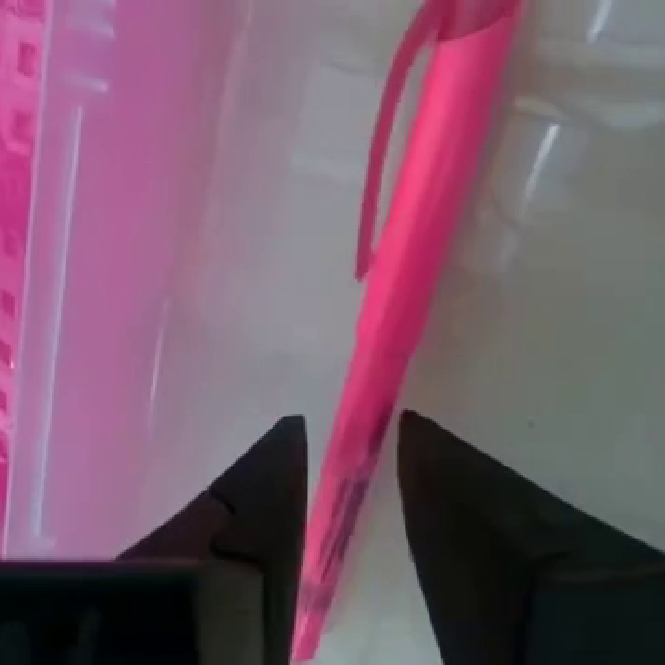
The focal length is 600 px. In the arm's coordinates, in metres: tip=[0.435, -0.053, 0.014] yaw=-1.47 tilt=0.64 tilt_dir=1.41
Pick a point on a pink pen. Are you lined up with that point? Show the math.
Pink pen: at (411, 278)
Spot straight below the gripper: (360, 430)
Gap right in the picture ≈ 0.008 m
Gap up in the picture ≈ 0.028 m
Picture right, in the arm's axes = (cos(yaw), sin(yaw)) = (cos(-1.47), sin(-1.47)) = (0.101, -0.995)
Picture up, in the arm's axes = (-sin(yaw), cos(yaw)) = (0.995, 0.101)
Move = gap right × picture right + gap up × picture up = 0.008 × (0.101, -0.995) + 0.028 × (0.995, 0.101) = (0.029, -0.005) m
New position = tip + move = (0.435, -0.053) + (0.029, -0.005) = (0.464, -0.058) m
Length of the move = √(0.029² + (-0.005)²) = 0.029 m
Lined up (within 0.02 m)? 0.029 ≥ 0.02, so no
